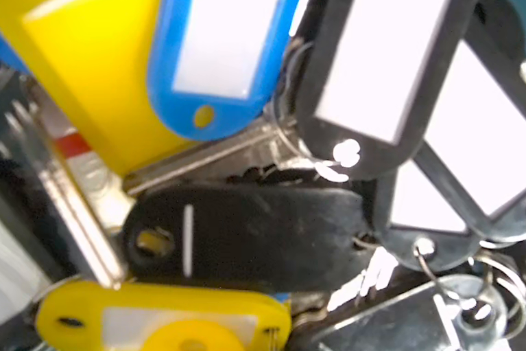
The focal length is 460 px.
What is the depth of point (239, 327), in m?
0.090
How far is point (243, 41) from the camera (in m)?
0.071
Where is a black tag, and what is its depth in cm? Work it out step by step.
Location: (251, 235)
Opposite edges: (123, 235), (355, 238)
Size in pixels = √((355 - 123)² + (238 - 235)²) = 232 px
Actual size ≈ 4.3 cm
Depth = focal length · actual size / size in pixels = 460 · 4.3 / 232 = 8.5 cm
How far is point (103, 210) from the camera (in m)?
0.081
